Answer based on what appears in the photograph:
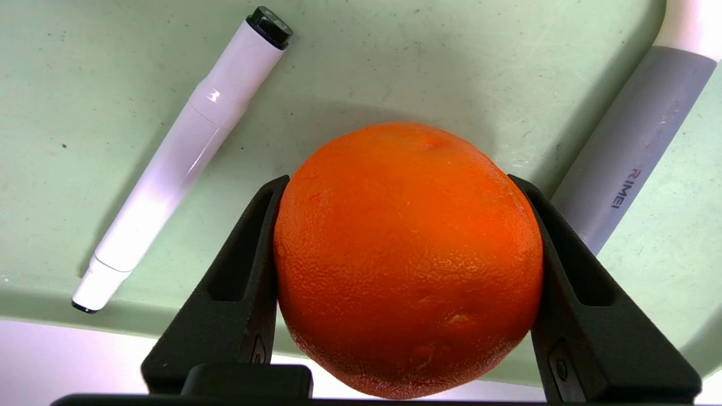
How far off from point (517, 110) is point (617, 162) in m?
0.035

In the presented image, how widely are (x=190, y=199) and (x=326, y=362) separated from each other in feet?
0.318

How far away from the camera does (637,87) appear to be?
4.32 inches

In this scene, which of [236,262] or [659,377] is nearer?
[659,377]

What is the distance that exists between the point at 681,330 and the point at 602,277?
5.54 inches

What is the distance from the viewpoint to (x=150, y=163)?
0.419ft

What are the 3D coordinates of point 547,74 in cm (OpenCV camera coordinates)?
(6.1, -4.3, 12.0)

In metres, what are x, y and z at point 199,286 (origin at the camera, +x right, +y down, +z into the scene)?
(-0.036, 0.018, 0.080)

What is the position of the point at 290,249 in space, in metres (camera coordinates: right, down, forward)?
(-0.017, 0.010, 0.083)

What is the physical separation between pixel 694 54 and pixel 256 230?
0.130 metres

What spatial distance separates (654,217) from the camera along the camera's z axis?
144 mm

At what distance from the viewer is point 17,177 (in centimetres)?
14.5

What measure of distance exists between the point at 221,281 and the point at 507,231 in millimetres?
65

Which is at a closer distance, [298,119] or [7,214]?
[298,119]

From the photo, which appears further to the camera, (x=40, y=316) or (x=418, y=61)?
(x=40, y=316)

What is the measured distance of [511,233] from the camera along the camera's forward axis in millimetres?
79

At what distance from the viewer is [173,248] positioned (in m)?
0.159

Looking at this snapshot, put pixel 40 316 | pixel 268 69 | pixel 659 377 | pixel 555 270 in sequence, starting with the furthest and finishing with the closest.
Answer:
pixel 40 316 → pixel 268 69 → pixel 555 270 → pixel 659 377

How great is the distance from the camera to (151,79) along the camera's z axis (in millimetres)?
125

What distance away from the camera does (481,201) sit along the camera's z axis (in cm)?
8.0

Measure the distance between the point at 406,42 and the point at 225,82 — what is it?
58 millimetres

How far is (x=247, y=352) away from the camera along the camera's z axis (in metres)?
0.071

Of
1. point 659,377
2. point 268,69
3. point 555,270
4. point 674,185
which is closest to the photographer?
point 659,377
